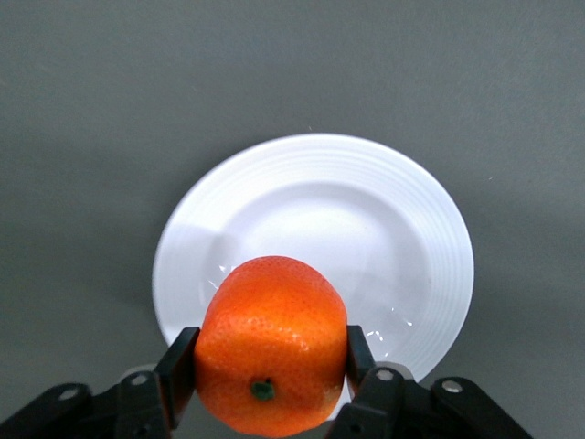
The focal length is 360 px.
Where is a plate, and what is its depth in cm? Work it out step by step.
Pixel: (344, 205)
Opposite edges: (166, 226), (472, 271)
Size in pixels = sqrt((472 - 166)^2 + (271 - 226)^2) = 309 px
Actual size ≈ 21.1 cm
Depth = focal length * actual size / size in pixels = 360 * 21.1 / 309 = 24.6 cm
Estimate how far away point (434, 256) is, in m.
0.248
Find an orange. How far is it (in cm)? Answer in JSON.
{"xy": [271, 347], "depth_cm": 12.3}
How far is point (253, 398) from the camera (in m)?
0.126
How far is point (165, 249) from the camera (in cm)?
22.8
